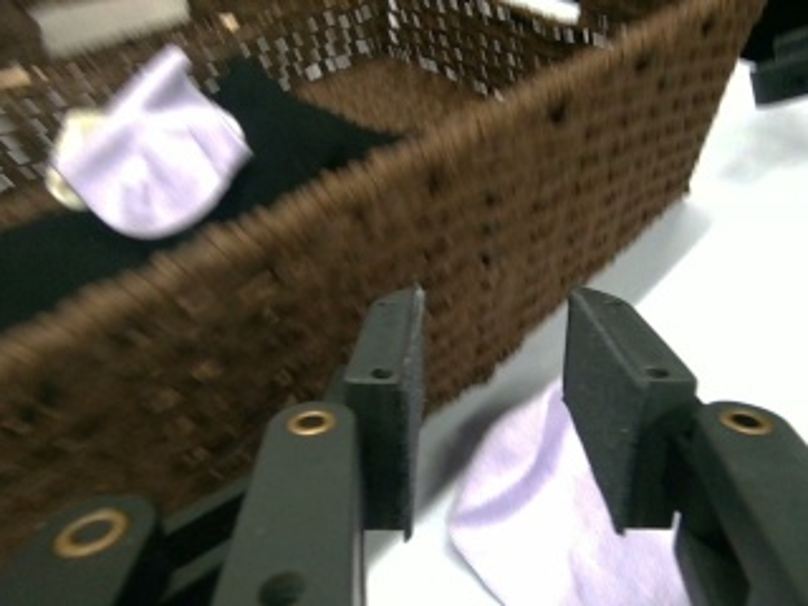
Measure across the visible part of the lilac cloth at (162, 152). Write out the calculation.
True size ≈ 8.0 cm
Edge pixels: (98, 217), (210, 104)
Size in the image = √((210 − 98)² + (217 − 104)²) = 159 px
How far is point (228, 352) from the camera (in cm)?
11.7
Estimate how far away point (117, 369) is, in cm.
9.8
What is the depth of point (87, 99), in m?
0.291
